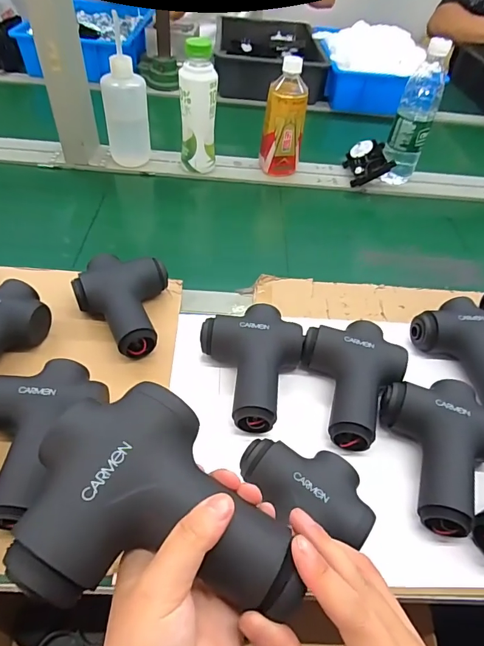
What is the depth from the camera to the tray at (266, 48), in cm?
110.1
